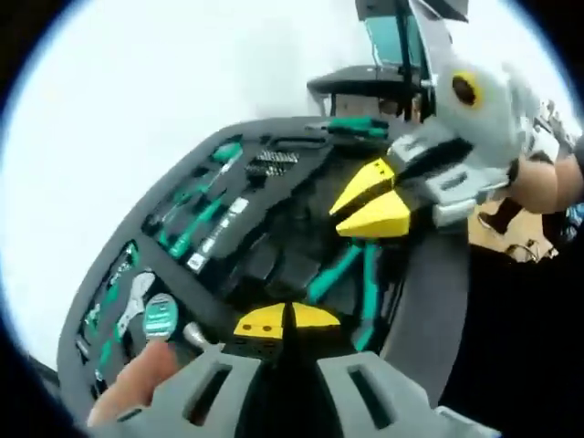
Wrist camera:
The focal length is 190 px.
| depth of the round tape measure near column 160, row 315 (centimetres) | 13.6 |
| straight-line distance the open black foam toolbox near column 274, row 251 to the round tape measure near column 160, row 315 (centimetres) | 13.4 |
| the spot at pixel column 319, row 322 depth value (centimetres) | 8.3 |
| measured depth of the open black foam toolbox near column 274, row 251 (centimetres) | 17.3 |
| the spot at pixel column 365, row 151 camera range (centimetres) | 24.6 |
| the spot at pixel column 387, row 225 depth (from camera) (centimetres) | 10.6 |
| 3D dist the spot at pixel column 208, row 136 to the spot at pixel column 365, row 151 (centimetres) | 56.0 |
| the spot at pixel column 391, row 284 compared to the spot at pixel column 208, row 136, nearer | spot at pixel column 391, row 284 |
